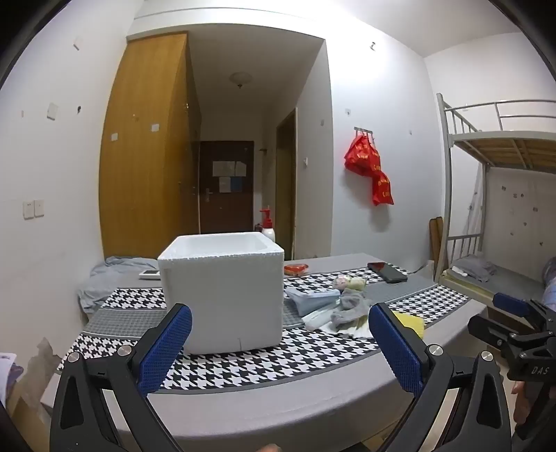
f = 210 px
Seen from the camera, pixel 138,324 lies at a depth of 1.1 ft.
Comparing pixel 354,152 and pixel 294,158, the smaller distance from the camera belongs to pixel 354,152.
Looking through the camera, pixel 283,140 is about 9.4 ft away.
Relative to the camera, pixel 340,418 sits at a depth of 0.6 ft.
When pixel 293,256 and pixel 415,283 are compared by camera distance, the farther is pixel 293,256.
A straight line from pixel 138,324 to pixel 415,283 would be 2.4 ft long.
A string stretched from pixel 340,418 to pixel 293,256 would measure 7.7 ft.
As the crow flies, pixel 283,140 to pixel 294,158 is 2.3 ft.
